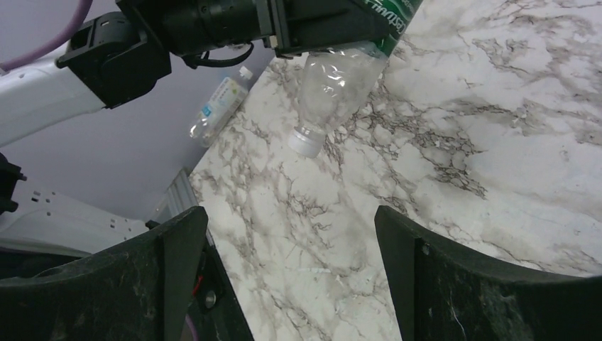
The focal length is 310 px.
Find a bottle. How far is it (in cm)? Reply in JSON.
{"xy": [218, 110], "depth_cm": 70.6}
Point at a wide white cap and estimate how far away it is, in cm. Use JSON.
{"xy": [304, 145], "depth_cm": 28.3}
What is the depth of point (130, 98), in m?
0.292
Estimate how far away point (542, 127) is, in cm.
32.7
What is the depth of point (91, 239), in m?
0.438
